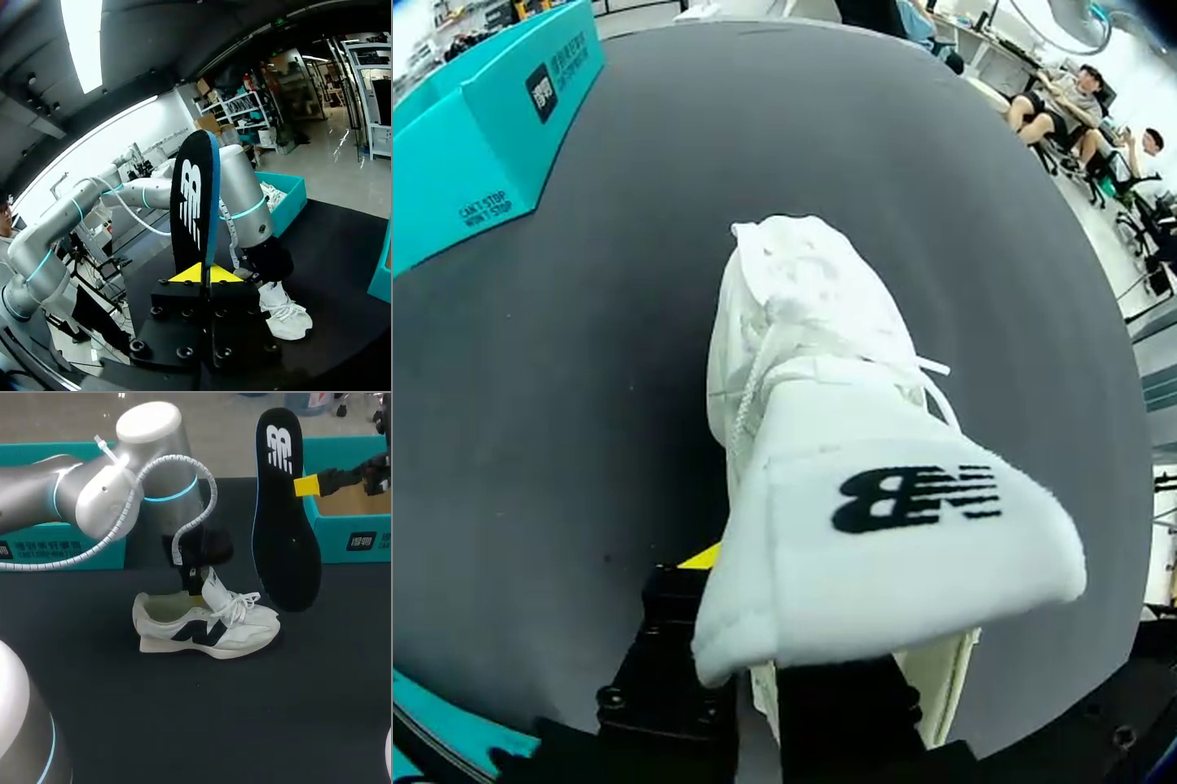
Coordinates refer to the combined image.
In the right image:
need distance pixel (728, 136) to pixel (555, 549)
Report lengths in cm. Number only.
34
Camera-wise, pixel (849, 210) or pixel (656, 310), which is closer?
pixel (656, 310)
Give the depth of pixel (950, 321) relative to the camera. Report lengths in cm. Number only.
22
Camera distance of pixel (555, 549), in cm? Number only.
15
Taking pixel (601, 567) as the closer one, how much farther is pixel (728, 136), in cm? Number only.
9
Estimate the camera's range to pixel (603, 162). Report lengths in cm. Number only.
22
